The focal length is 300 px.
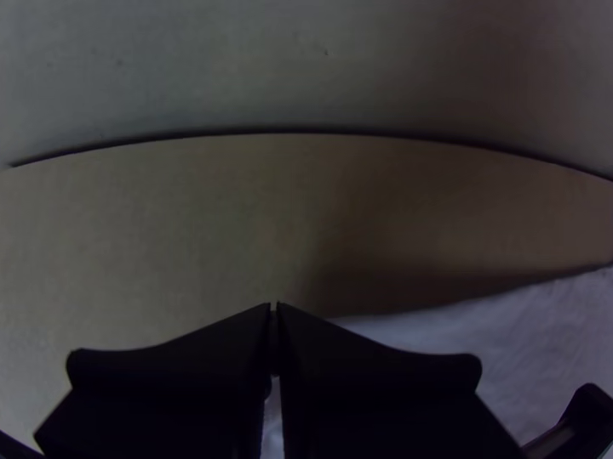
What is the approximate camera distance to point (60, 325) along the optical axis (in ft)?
0.487

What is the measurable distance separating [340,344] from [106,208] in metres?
0.195

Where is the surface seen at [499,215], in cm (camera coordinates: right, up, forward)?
(15.1, 1.1, 19.4)

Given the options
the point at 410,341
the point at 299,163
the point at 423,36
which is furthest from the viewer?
the point at 299,163

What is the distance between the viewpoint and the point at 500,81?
15.5 cm

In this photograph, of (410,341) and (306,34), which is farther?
(410,341)

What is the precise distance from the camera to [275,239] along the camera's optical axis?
17.7 centimetres

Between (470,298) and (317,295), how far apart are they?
105 millimetres

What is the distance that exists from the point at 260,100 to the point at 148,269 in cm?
13.6

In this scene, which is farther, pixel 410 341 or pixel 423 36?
pixel 410 341

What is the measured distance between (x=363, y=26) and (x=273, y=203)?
0.121m

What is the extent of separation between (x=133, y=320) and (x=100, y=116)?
0.519 feet

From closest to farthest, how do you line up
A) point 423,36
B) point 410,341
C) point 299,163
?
point 423,36 → point 410,341 → point 299,163

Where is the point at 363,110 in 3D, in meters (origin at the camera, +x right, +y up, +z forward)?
(0.043, 0.086, 0.201)

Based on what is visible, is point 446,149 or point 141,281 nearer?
point 141,281

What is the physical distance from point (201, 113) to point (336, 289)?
0.509 feet

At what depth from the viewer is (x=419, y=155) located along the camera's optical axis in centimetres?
20.3

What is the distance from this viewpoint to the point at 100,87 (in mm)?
150

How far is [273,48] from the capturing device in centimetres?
14.5

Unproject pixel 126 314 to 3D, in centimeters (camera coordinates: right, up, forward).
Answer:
(-11.3, -5.5, 15.7)

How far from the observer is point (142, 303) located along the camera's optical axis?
0.524 ft

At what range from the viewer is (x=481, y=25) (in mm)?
116

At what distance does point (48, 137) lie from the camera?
0.594ft
